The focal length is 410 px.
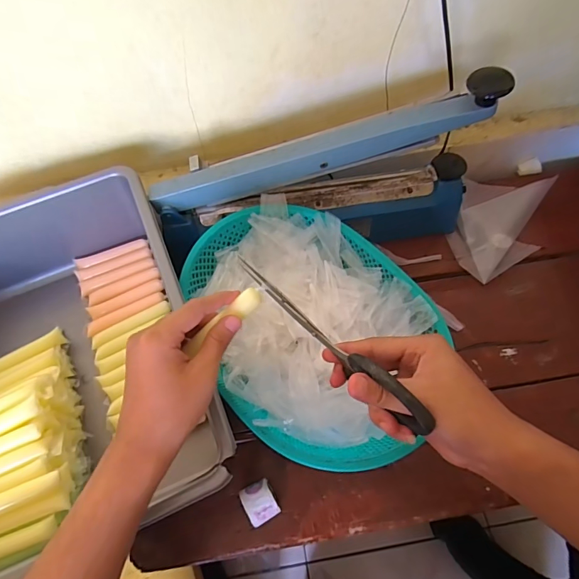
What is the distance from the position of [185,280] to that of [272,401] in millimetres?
166

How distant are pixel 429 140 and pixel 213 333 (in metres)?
0.337

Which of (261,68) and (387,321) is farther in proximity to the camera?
(261,68)

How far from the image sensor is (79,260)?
57.5cm

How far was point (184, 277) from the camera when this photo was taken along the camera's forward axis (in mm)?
467

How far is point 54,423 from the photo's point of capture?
0.422 m

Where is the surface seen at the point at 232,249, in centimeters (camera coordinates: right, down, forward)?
(-6.8, -4.8, 49.3)

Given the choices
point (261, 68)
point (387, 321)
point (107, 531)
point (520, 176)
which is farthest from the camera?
point (520, 176)

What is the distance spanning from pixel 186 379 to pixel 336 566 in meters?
0.573

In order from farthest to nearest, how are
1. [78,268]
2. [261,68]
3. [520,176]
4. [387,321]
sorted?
[520,176] → [78,268] → [261,68] → [387,321]

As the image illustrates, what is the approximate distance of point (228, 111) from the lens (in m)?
0.553

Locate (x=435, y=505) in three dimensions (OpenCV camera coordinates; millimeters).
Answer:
(155, 230, 440)

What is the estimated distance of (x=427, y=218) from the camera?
0.561 m

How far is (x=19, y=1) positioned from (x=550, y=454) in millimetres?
660

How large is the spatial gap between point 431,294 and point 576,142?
37.0cm

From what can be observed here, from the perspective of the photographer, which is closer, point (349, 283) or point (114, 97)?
point (349, 283)

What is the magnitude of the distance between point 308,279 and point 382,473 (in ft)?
0.754

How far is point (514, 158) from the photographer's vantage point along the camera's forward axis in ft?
2.142

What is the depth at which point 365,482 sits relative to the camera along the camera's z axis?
1.477 feet

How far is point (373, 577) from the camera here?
2.224 feet

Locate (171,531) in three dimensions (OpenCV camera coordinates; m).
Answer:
(-0.126, 0.258, 0.442)

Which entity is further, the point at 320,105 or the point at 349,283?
the point at 320,105

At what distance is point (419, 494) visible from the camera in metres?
0.446
